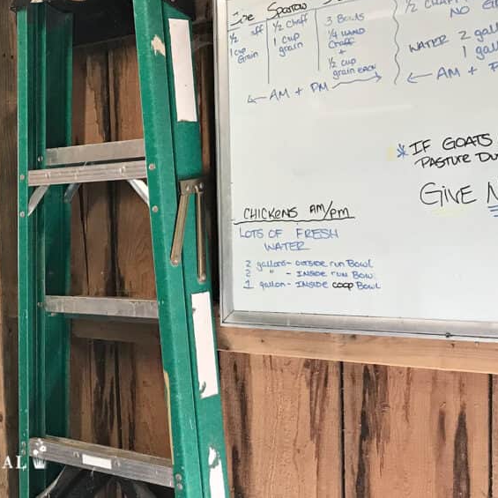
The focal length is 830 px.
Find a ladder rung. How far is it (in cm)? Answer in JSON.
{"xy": [103, 460], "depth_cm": 168.1}
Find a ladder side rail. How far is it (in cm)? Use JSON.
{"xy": [57, 230], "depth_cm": 186.9}
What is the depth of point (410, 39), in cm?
152.4
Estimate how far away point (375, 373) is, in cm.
165.5
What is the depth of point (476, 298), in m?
1.474
